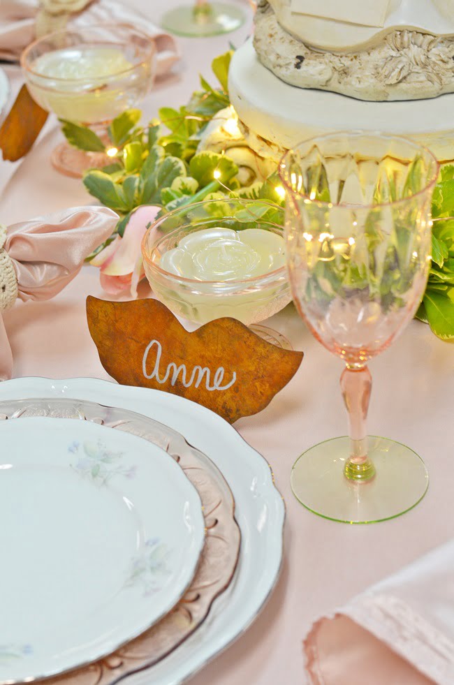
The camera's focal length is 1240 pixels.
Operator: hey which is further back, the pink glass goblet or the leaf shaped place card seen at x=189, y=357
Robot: The leaf shaped place card
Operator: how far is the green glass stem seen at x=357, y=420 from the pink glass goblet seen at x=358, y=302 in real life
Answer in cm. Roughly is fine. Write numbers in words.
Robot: Seven centimetres
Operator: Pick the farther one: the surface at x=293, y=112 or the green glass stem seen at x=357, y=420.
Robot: The surface at x=293, y=112
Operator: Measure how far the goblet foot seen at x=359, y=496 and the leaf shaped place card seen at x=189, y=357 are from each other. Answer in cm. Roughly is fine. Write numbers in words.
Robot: Thirteen centimetres
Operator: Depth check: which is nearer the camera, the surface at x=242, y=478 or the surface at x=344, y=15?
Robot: The surface at x=242, y=478
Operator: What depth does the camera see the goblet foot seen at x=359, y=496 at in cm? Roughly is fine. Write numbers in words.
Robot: Sixty-seven centimetres
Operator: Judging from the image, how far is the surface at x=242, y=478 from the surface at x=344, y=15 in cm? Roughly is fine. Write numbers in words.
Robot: Thirty-one centimetres
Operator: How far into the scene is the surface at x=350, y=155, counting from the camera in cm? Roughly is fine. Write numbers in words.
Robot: Sixty-five centimetres
